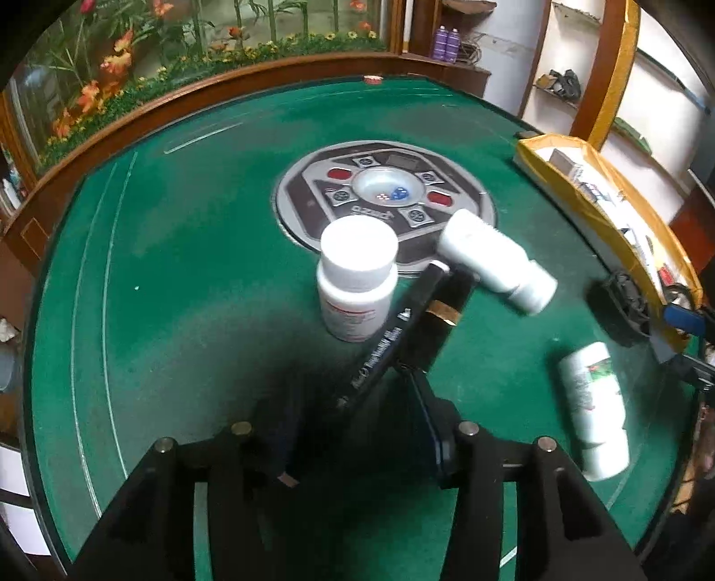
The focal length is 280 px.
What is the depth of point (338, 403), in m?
0.106
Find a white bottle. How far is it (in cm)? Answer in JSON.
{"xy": [358, 246], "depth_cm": 9.4}
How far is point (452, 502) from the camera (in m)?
0.092
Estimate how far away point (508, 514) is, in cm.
8.6
